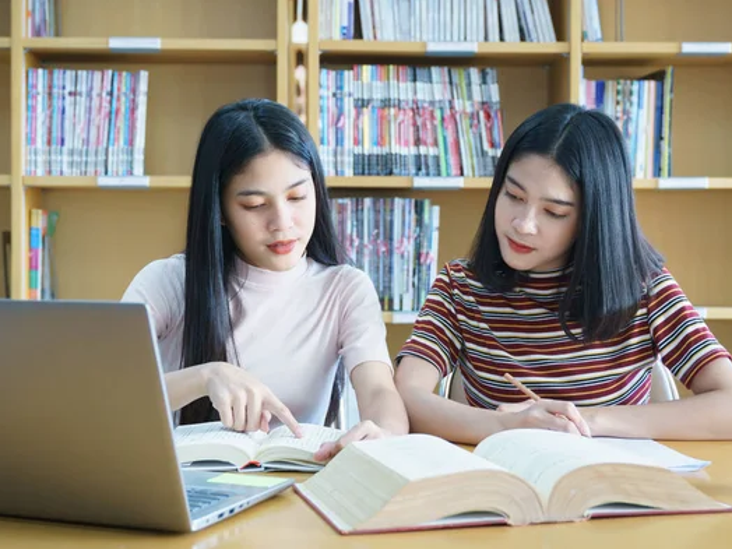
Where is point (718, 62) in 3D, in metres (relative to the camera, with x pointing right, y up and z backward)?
(0.99, 0.59, -2.65)

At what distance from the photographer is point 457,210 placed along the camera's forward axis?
2.72 m

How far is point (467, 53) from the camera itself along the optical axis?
2.43 metres

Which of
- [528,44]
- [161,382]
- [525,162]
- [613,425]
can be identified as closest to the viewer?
[161,382]

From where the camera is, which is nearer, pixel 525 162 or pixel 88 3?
pixel 525 162

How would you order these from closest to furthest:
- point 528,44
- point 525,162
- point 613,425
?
point 613,425
point 525,162
point 528,44

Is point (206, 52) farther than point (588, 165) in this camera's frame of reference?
Yes

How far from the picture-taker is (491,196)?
1569 mm

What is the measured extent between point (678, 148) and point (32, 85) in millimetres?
1789

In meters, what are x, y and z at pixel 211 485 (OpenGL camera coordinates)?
(-0.14, -0.19, -0.87)

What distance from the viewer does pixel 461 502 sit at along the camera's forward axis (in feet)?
2.46

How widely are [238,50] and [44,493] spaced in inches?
73.7

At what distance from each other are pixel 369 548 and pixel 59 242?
7.20 ft

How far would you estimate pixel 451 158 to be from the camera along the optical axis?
248 cm

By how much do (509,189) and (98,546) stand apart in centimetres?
96

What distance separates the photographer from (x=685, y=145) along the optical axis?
2724 mm

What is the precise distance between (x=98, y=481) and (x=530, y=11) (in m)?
2.06

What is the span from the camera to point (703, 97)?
107 inches

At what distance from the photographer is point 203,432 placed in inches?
44.0

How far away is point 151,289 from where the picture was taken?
1478 mm

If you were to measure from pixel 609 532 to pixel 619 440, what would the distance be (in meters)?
0.48

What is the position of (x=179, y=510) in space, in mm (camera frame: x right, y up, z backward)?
(-140, -177, -709)
